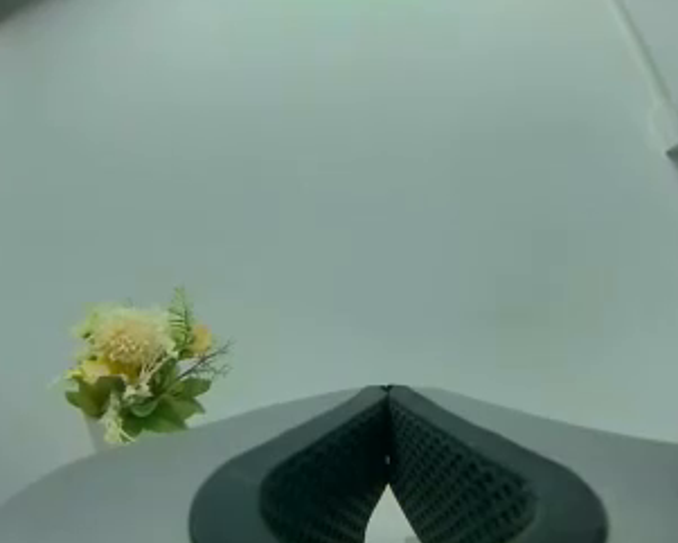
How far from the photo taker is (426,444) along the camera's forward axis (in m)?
0.088

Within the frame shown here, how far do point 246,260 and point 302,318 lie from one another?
4.87 inches

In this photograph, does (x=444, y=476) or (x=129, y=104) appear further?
(x=129, y=104)

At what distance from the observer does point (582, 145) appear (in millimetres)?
426

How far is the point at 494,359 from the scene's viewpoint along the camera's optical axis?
421 millimetres

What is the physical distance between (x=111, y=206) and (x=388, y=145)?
1.695 ft

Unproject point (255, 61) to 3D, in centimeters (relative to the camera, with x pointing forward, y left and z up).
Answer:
(56.3, 16.7, 38.8)

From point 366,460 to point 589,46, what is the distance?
73.5cm

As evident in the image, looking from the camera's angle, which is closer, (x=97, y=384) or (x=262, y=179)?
(x=97, y=384)

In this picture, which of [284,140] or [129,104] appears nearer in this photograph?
[284,140]

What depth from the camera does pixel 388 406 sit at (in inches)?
4.10

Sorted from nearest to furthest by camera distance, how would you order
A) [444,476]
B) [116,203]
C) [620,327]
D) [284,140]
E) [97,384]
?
1. [444,476]
2. [97,384]
3. [620,327]
4. [284,140]
5. [116,203]

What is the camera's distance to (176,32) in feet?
2.044

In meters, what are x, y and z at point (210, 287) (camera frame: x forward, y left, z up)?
(0.514, 0.196, -0.026)

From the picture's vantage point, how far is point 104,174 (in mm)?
594

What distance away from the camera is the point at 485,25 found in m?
0.485

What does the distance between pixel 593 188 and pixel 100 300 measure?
83.9 cm

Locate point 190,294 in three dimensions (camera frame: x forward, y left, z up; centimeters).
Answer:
(52.0, 23.2, -3.8)

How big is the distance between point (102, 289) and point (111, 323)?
14.31 inches

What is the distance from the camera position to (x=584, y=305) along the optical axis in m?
0.402

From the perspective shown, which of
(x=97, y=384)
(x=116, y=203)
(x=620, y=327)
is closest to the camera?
(x=97, y=384)

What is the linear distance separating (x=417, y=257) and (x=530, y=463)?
406 mm

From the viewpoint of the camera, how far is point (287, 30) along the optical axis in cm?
56.2
